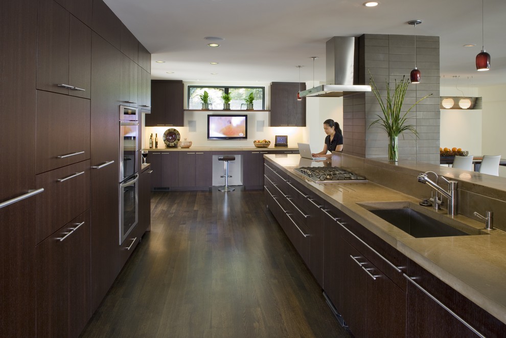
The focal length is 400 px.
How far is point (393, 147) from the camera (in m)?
3.744
